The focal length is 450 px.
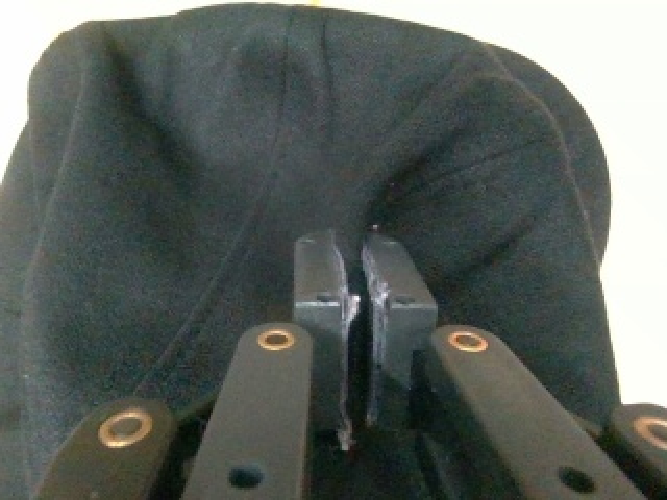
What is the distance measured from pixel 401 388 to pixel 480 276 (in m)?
0.058

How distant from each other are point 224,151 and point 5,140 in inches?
4.78

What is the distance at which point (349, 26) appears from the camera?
0.143m

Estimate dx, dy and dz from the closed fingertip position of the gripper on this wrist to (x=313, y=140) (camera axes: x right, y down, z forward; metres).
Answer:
(-0.007, -0.041, 0.031)

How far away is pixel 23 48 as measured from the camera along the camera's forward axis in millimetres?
198

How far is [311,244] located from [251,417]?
56mm

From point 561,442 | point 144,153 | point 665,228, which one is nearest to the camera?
point 561,442

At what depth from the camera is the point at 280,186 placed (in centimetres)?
14.4

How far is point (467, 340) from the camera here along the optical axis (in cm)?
7.8

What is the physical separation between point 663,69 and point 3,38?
11.86 inches

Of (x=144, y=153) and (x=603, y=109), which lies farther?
(x=603, y=109)

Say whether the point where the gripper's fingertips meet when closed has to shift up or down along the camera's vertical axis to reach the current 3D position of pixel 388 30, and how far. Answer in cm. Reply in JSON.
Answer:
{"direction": "up", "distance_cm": 7.5}

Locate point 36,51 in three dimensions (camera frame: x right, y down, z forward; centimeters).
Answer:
(-13.7, -9.2, 19.8)

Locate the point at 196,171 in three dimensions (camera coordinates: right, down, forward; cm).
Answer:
(-4.6, -2.7, 15.1)

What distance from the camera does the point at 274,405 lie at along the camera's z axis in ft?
0.196

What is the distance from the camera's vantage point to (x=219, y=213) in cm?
14.7

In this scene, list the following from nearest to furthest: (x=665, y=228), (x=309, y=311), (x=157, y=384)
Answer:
1. (x=309, y=311)
2. (x=157, y=384)
3. (x=665, y=228)

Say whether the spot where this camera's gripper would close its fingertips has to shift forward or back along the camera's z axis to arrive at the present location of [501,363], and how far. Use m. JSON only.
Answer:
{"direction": "back", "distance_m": 0.042}

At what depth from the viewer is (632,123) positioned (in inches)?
8.24

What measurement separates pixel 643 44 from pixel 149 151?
22.0cm

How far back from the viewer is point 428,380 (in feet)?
0.251

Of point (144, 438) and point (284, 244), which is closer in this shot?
point (144, 438)

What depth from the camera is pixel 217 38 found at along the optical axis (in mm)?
149

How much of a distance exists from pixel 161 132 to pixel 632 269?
0.199 m

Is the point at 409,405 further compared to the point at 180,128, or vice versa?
the point at 180,128

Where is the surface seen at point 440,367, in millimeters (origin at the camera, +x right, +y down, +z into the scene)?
(16, 18, 71)

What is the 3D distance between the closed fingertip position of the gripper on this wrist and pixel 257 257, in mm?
37
